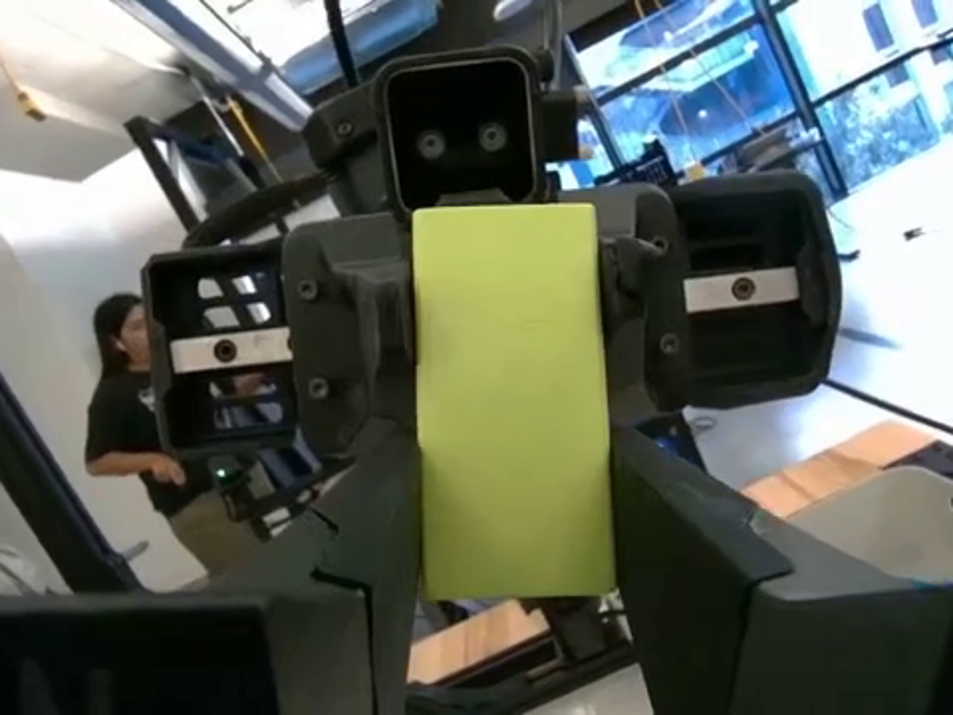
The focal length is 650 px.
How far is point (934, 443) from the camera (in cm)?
60.7
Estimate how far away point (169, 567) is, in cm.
271.2
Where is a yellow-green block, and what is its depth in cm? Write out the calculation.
Pixel: (511, 370)
Opposite edges: (505, 207), (518, 596)
Span in pixels = √((518 − 505)² + (596 − 207)²) = 389 px
True span ≈ 5.9 cm
Depth = focal length × true span / span in pixels = 650 × 5.9 / 389 = 9.9 cm
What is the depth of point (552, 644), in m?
0.619
